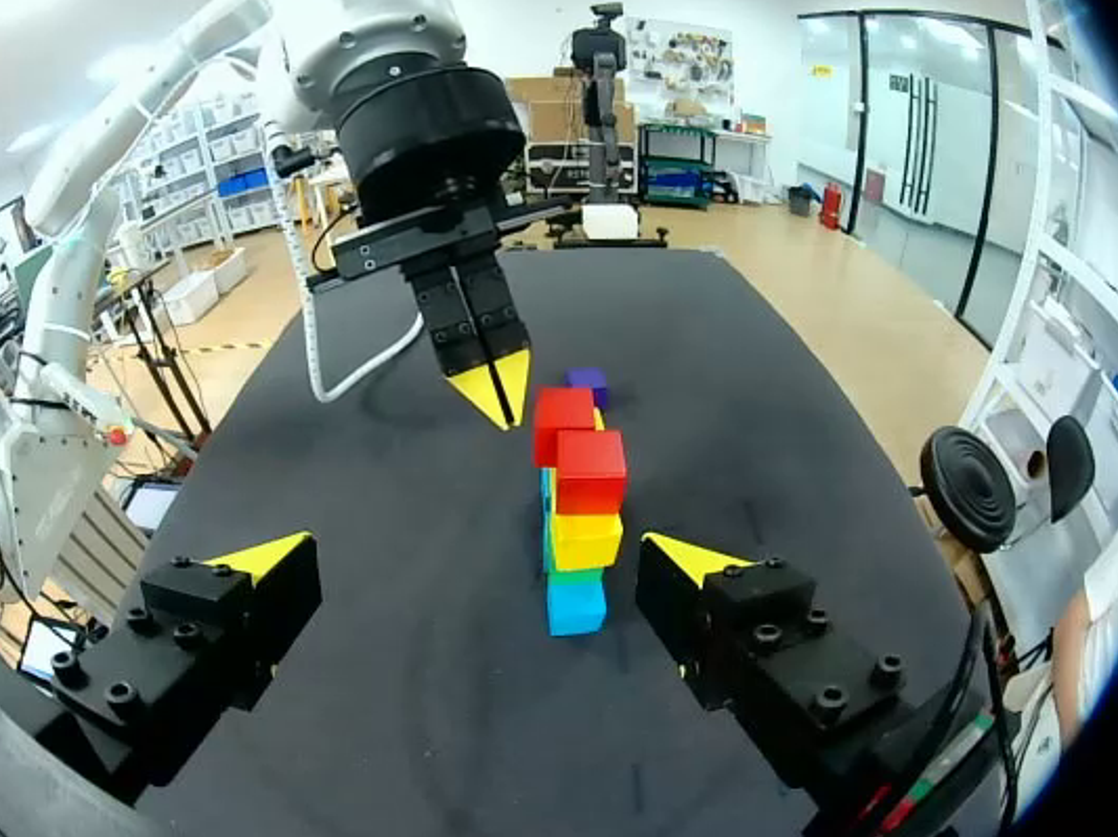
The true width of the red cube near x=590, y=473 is 3.1cm.
